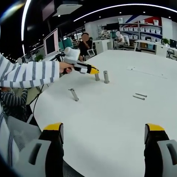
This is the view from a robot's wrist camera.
The spot at pixel [109, 85] appears at a camera distance of 0.377 meters.
From where the picture was taken, the spot at pixel [40, 49] is about 4.120 meters away.
In the real scene, the spot at pixel [110, 157] and the spot at pixel [109, 85] are separated by 0.313 meters, point to point.
The spot at pixel [40, 49] and the spot at pixel [136, 34] sit about 6.099 meters from each other.
Comparing the spot at pixel [134, 112] and the spot at pixel [110, 157], the smaller distance from the camera belongs to the spot at pixel [110, 157].
By my estimate, the spot at pixel [141, 97] is 0.262 meters from the camera.
From where the picture was taken, the spot at pixel [98, 57] is about 0.809 meters away.
The estimated distance from the spot at pixel [134, 112] to the spot at pixel [98, 57] is 0.727 meters.
